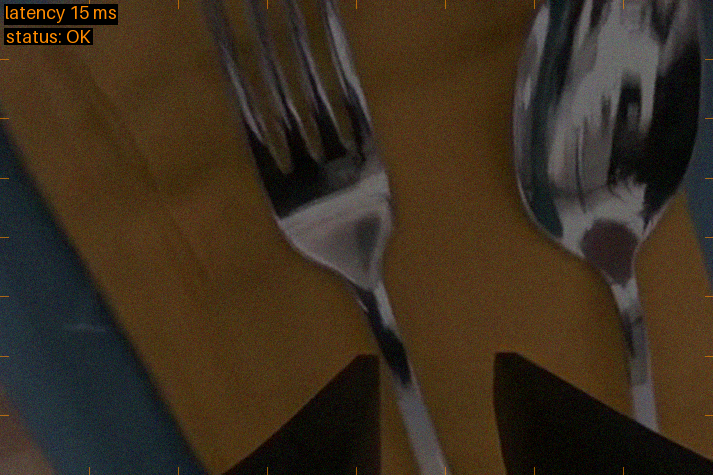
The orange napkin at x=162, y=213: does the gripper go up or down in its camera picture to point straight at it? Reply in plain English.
Up in the wrist-cam view.
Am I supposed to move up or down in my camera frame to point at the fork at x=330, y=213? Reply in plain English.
That's a move up.
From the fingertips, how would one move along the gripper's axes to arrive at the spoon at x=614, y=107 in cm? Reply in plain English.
Travel 3.8 cm to the right, 4.7 cm up and 2.5 cm forward.
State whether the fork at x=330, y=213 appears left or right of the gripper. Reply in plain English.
Left, as far as I can tell.
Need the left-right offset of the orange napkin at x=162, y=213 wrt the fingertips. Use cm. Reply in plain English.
5.6 cm to the left or so.
